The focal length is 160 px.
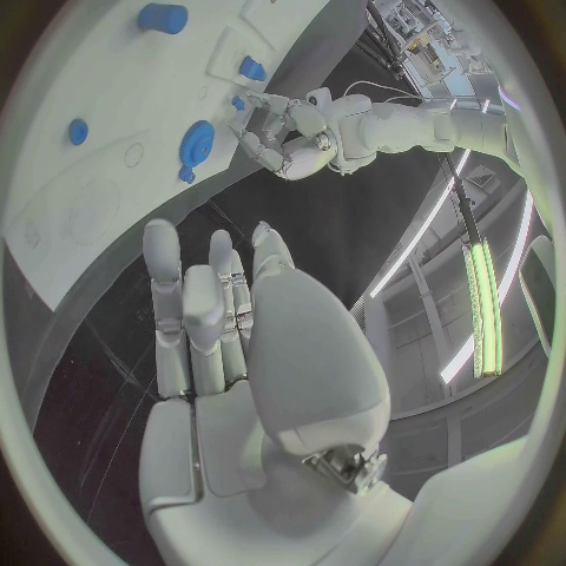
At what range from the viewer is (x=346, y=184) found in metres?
0.79

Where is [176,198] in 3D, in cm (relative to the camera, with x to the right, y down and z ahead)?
(-17.9, -11.8, 23.3)

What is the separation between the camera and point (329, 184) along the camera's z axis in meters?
0.81

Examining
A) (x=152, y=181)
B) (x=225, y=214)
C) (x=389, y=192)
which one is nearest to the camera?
(x=152, y=181)

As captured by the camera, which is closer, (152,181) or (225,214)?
(152,181)

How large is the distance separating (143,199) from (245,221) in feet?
2.81

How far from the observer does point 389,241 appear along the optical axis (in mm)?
921

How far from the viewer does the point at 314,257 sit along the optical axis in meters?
1.08

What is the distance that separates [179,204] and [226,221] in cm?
74.3

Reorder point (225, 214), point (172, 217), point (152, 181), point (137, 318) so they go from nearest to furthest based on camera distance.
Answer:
point (152, 181) → point (172, 217) → point (137, 318) → point (225, 214)

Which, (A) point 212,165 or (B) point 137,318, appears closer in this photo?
(A) point 212,165

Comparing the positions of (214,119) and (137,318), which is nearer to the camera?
(214,119)

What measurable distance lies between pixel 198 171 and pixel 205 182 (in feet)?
0.18

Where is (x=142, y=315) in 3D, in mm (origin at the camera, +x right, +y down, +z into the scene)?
(-591, 116, 540)

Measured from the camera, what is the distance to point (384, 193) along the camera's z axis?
30.03 inches

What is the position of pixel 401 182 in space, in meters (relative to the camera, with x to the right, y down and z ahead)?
(0.721, -0.468, 0.693)

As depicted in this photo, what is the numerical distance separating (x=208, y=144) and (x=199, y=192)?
0.14 meters

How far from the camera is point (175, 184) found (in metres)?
0.20

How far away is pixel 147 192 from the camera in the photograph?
15.7 cm

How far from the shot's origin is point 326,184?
2.669 ft

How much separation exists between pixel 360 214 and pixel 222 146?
874 millimetres

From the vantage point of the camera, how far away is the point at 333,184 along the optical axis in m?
0.81

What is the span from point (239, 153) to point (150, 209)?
0.26 m
